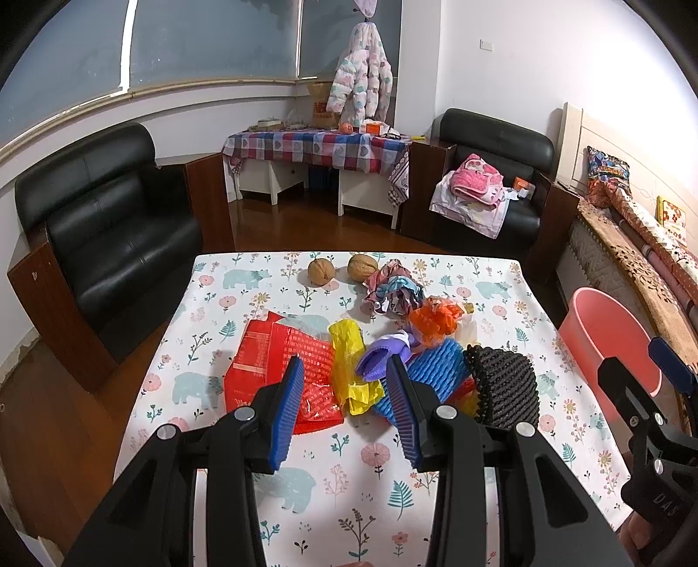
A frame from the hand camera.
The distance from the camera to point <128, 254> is 68.4 cm.
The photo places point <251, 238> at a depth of 145.9 cm.
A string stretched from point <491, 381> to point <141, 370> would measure 101.2 cm.
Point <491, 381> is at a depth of 17.3 cm.
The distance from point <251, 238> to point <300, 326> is 135.0 cm.
